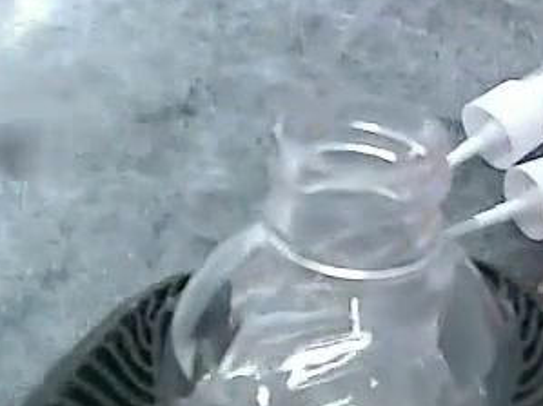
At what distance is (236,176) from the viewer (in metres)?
0.244

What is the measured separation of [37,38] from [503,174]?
0.147 m

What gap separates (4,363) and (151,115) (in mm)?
78

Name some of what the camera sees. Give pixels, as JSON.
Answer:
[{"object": "clear bottle", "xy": [336, 352]}]

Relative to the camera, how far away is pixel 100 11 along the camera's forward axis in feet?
0.846

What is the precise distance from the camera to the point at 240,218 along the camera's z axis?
24.0 centimetres

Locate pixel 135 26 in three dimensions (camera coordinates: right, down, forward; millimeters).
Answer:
(-42, -55, 257)

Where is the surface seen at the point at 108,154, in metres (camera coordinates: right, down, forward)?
(-0.047, -0.014, 0.244)

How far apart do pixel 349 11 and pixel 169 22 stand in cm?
5.7

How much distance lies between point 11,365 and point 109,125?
70mm

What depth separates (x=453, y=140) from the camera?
253 millimetres

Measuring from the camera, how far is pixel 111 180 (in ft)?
0.793

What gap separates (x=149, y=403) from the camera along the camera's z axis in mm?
105

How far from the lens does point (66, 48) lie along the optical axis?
0.254m

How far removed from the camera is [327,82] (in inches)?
10.01
